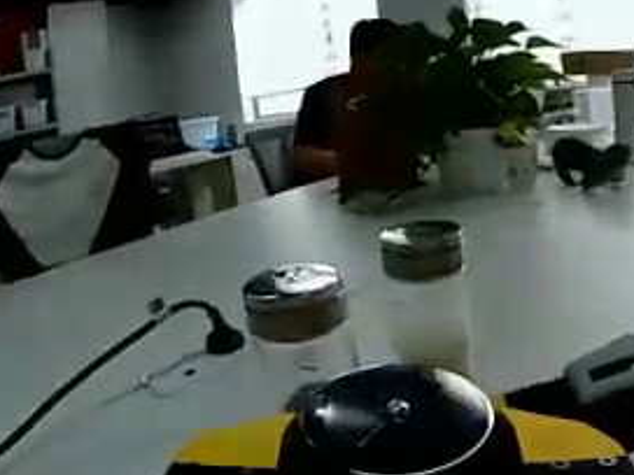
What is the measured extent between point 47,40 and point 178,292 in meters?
4.766

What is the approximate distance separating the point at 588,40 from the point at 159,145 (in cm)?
269.3

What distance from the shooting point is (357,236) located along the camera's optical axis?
2.536 ft

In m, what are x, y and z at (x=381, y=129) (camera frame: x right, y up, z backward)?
(0.131, 0.225, -0.997)

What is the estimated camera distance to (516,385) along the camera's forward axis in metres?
0.324

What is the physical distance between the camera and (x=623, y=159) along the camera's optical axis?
0.753 meters

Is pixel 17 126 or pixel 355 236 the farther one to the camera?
pixel 17 126

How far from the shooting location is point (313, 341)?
0.247 m

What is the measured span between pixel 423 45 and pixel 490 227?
0.395m

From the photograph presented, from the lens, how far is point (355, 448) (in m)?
0.098

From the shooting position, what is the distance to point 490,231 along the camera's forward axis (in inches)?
27.03

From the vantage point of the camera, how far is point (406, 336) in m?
0.318

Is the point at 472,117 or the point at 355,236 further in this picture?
the point at 472,117

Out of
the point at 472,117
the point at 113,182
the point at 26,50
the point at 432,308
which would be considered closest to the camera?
the point at 432,308

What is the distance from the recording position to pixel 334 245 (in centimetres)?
75.0

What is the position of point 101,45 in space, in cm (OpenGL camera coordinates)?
(-236.4, 194.8, -458.1)

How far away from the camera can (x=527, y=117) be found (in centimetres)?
88.2

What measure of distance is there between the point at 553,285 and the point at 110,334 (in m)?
0.497

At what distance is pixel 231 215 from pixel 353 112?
353 mm

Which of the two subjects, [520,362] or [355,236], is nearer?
[520,362]

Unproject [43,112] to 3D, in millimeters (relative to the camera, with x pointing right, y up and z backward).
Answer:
(-2710, 1124, -4138)

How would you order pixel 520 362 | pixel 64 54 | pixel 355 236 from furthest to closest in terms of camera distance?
pixel 64 54, pixel 355 236, pixel 520 362

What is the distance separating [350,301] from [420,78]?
1.779ft
